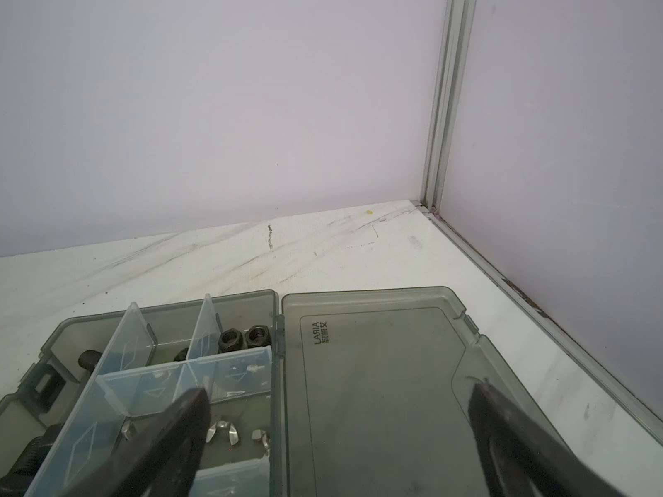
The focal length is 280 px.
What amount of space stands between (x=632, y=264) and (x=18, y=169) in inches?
30.15

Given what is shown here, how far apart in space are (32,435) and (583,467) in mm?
333

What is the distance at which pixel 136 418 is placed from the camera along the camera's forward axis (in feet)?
0.775

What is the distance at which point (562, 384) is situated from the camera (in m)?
0.253

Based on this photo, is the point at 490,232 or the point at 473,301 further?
the point at 490,232

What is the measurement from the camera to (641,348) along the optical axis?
25.6 cm

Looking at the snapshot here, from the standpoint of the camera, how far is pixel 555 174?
30.9 centimetres

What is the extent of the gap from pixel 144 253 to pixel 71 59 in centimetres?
25.6

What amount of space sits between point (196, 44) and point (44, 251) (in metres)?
0.379

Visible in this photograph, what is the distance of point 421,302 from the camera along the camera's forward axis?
0.324 m

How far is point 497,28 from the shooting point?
369 millimetres

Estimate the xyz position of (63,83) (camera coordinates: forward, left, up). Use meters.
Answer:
(0.379, 0.361, 0.209)

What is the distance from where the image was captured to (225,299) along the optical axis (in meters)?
0.280

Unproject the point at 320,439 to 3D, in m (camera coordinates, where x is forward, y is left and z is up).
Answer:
(0.220, 0.008, -0.137)

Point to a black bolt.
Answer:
(90, 359)

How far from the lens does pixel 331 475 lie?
0.203m

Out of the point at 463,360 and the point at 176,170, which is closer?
the point at 463,360
